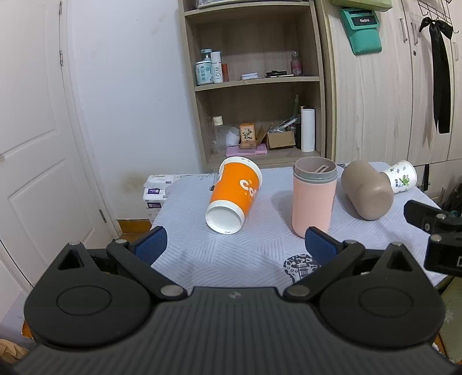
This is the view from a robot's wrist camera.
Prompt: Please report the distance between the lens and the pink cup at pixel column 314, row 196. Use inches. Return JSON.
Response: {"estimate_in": 10.7}

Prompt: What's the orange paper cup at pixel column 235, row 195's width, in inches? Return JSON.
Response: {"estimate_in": 2.8}

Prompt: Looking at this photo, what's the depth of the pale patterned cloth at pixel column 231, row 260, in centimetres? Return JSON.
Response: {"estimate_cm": 29.2}

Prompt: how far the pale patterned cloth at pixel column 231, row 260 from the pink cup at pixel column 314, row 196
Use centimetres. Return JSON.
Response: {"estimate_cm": 14.5}

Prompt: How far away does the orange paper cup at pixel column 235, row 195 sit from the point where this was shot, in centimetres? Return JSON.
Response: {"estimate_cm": 34.1}

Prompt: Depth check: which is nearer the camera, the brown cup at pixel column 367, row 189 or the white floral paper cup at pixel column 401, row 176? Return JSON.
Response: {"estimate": "brown cup"}

